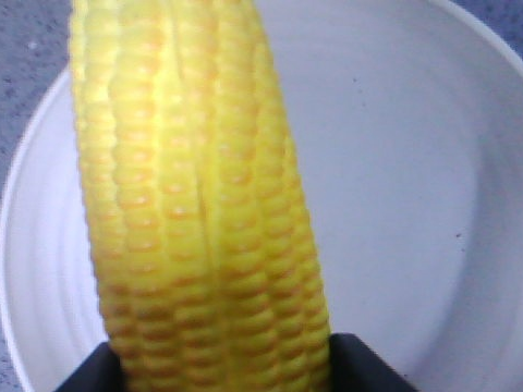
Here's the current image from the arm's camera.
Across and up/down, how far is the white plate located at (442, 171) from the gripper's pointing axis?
6.9 centimetres to the right and 2.9 centimetres up
